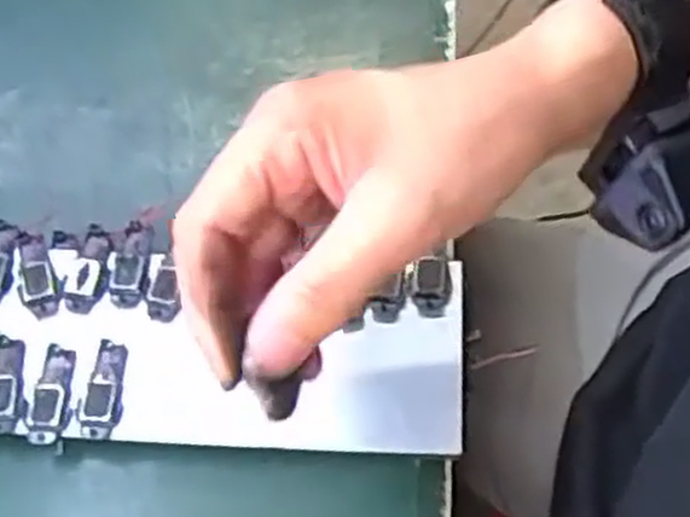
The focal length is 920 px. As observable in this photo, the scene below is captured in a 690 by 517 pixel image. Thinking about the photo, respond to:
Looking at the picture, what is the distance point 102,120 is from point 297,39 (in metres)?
0.10

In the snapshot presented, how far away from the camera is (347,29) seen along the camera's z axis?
0.46m

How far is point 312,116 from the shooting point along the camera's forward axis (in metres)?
0.26

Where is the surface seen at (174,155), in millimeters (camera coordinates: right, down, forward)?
(-81, -49, 438)

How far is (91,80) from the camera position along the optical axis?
454 mm

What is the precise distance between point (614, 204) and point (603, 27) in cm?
5.8

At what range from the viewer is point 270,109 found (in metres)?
0.26

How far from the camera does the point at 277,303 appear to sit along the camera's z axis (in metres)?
0.26

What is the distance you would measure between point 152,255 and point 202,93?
0.338 ft

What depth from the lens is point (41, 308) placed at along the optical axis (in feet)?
1.23

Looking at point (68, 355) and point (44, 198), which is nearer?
point (68, 355)

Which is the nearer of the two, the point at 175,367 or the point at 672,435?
the point at 672,435

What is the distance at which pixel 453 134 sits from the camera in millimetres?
258

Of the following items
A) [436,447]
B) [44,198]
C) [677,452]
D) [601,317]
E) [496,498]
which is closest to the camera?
[677,452]

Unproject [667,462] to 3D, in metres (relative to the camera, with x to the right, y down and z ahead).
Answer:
(0.107, 0.067, 0.306)

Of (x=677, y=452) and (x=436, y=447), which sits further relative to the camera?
(x=436, y=447)

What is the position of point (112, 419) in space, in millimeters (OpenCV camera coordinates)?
(-88, 62, 352)

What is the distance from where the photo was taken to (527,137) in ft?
0.89

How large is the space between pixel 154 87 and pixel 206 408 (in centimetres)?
17.7

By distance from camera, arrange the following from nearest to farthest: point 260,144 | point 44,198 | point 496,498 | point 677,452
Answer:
1. point 260,144
2. point 677,452
3. point 44,198
4. point 496,498

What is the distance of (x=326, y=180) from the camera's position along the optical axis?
0.873 feet

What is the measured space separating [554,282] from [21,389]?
0.29 meters

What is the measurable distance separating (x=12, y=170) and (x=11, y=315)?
0.09m
